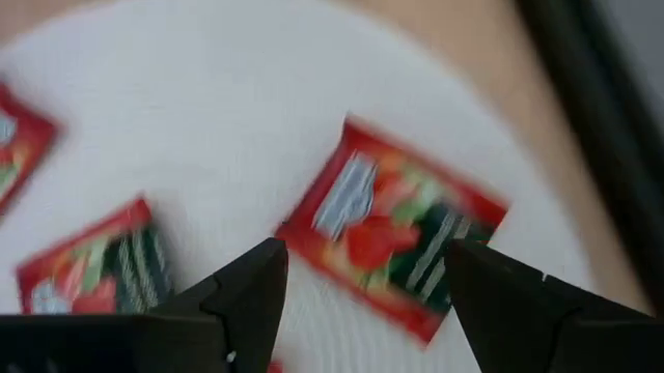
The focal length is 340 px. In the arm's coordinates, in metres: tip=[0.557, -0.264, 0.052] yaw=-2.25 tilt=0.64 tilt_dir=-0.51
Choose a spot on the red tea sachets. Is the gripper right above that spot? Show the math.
Red tea sachets: pixel (389, 240)
Spot straight below the gripper: (367, 252)
Error right in the picture: about 0.008 m
Error up in the picture: about 0.004 m
Picture right, in the arm's axes = (cos(yaw), sin(yaw)) = (cos(-2.25), sin(-2.25)) = (-0.628, -0.778)
Picture up, in the arm's axes = (-sin(yaw), cos(yaw)) = (0.778, -0.628)
Move = error right * picture right + error up * picture up = 0.008 * (-0.628, -0.778) + 0.004 * (0.778, -0.628) = (-0.002, -0.009) m
Goal = tip + move = (0.557, -0.264) + (-0.002, -0.009) = (0.555, -0.273) m
Length of the move = sqrt((-0.002)^2 + (-0.009)^2) = 0.009 m
Lined up (within 0.02 m)? 0.009 < 0.02, so yes
